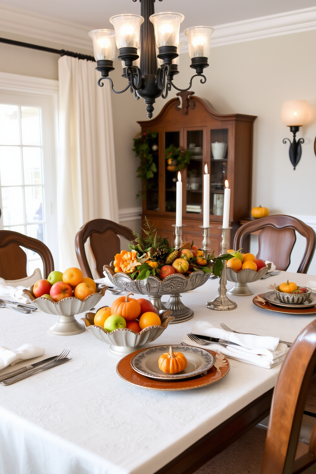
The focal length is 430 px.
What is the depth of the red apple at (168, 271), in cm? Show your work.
Endpoints: (159, 274), (174, 268)
Physical size ~ 5.4 cm
Apparent size = sqrt((174 - 159)**2 + (274 - 268)**2) = 16 px
Depth = focal length * physical size / apparent size = 430 * 5.4 / 16 = 145.1 cm
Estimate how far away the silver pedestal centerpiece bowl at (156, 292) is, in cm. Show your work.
Endpoints: (103, 267), (208, 277)
Physical size ~ 36.3 cm
Apparent size = sqrt((208 - 103)**2 + (277 - 267)**2) = 105 px
Depth = focal length * physical size / apparent size = 430 * 36.3 / 105 = 148.7 cm
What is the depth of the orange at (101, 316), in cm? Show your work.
Endpoints: (108, 306), (96, 325)
Physical size ~ 6.1 cm
Apparent size = sqrt((108 - 96)**2 + (325 - 306)**2) = 22 px
Depth = focal length * physical size / apparent size = 430 * 6.1 / 22 = 119.2 cm
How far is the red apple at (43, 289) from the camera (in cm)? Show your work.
Endpoints: (33, 286), (51, 286)
Physical size ~ 6.0 cm
Apparent size = 51 - 33 = 18 px
Depth = focal length * physical size / apparent size = 430 * 6.0 / 18 = 143.3 cm
